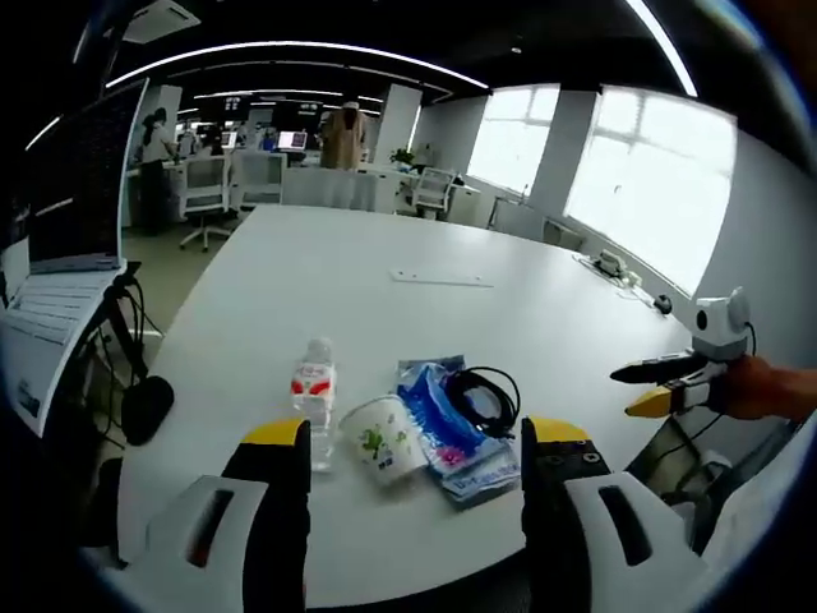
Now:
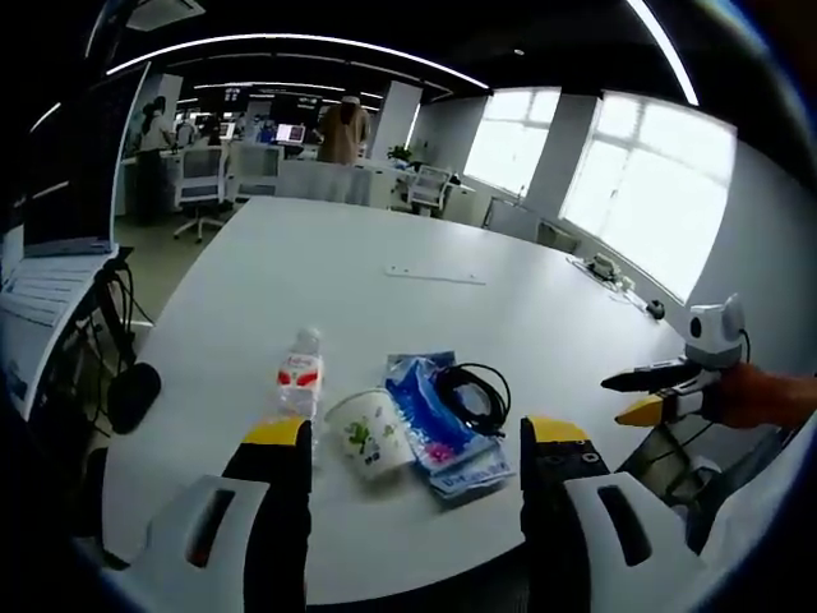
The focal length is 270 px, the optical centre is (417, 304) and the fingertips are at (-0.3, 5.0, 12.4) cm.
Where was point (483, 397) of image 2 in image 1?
[493, 400]
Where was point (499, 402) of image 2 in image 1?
[509, 405]
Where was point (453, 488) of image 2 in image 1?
[465, 490]
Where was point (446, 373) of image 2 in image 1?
[456, 377]
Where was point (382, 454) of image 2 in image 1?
[395, 459]
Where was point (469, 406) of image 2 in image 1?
[479, 410]
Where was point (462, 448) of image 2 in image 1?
[473, 451]
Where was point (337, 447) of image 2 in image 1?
[351, 454]
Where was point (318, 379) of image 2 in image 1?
[330, 387]
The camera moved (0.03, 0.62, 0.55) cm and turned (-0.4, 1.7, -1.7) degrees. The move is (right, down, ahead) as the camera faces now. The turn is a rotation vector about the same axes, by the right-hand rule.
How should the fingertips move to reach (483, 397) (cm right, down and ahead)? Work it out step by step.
Match in image 1: (493, 400)
Lens distortion: small
With the camera's turn undone = (493, 400) rotated by (0.4, -1.7, 1.7) degrees = (481, 399)
Disparity in x = 481 - 483 = -2 px, too small to triangulate
Depth by eye: about 35.6 cm
Right of the camera: about 9.3 cm
Down from the camera: about 13.1 cm
Offset = (right, down, depth) - fingertips = (9.3, 13.1, 35.6) - (-0.3, 5.0, 12.4) = (9.6, 8.1, 23.2) cm
Between the fingers? no
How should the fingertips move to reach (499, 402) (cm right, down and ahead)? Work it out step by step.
Match in image 1: (509, 405)
Lens distortion: small
With the camera's turn undone = (509, 405) rotated by (0.4, -1.7, 1.7) degrees = (497, 404)
Disparity in x = 497 - 499 = -2 px, too small to triangulate
Depth by eye: about 34.7 cm
Right of the camera: about 11.5 cm
Down from the camera: about 13.7 cm
Offset = (right, down, depth) - fingertips = (11.5, 13.7, 34.7) - (-0.3, 5.0, 12.4) = (11.8, 8.7, 22.3) cm
Between the fingers? no
